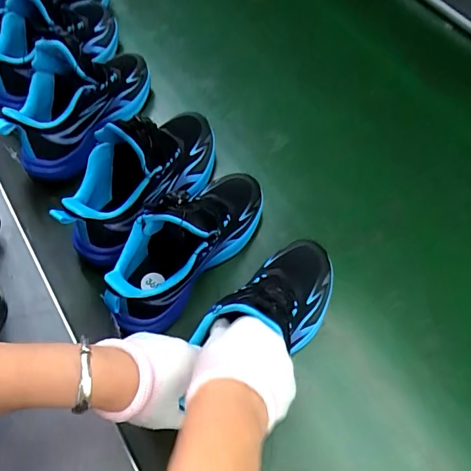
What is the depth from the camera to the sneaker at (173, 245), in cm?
47.1
